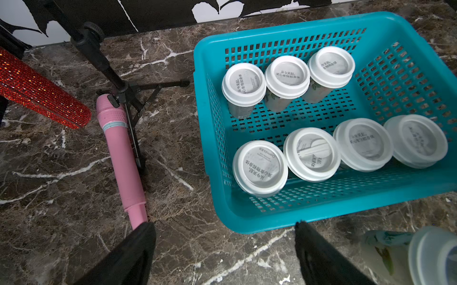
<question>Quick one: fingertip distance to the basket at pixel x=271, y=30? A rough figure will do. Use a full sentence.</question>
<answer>The distance separating the basket at pixel x=271, y=30 from the fingertips is 277 mm.</answer>
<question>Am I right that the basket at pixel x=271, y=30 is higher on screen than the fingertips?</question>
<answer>Yes.</answer>
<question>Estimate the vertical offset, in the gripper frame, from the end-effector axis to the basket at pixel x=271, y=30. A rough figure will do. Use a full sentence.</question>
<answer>In the tool frame, the vertical correction needed to align with the basket at pixel x=271, y=30 is 117 mm up.</answer>
